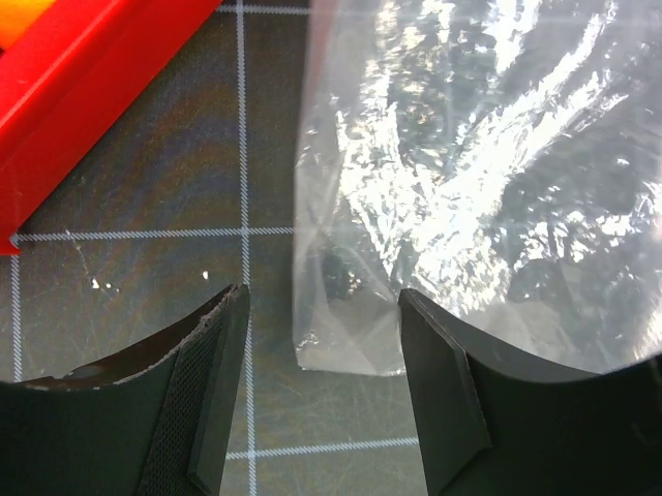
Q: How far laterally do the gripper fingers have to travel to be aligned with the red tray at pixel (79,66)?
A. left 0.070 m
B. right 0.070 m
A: A
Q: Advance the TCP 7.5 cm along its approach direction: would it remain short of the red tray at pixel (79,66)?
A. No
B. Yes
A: A
